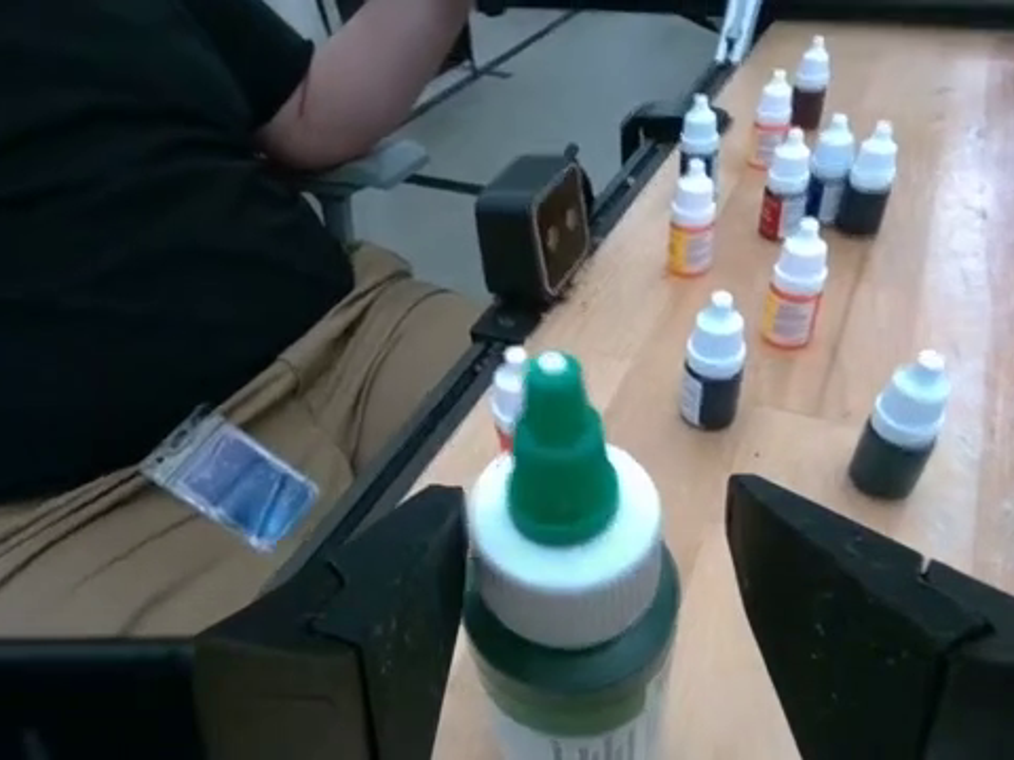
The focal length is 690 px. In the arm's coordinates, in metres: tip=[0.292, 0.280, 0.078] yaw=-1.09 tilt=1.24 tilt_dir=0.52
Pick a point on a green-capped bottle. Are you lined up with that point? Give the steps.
Green-capped bottle: pixel (562, 571)
Going straight down, the gripper lands at: (619, 732)
Gap right in the image ≈ -0.006 m
Gap up in the image ≈ -0.020 m (measured in the arm's xy plane; from this camera angle, the point appears above the landing spot)
Image right, in the arm's axes = (cos(yaw), sin(yaw)) = (cos(-1.09), sin(-1.09)) = (0.462, -0.887)
Image up, in the arm's axes = (-sin(yaw), cos(yaw)) = (0.887, 0.462)
Move = gap right * image right + gap up * image up = -0.006 * (0.462, -0.887) + (-0.020) * (0.887, 0.462) = (-0.021, -0.004) m
Target = tip + move = (0.292, 0.280) + (-0.021, -0.004) = (0.271, 0.276) m
Length of the move = sqrt((-0.021)^2 + (-0.004)^2) = 0.021 m
Lined up (within 0.02 m)? 0.021 >= 0.02, so no
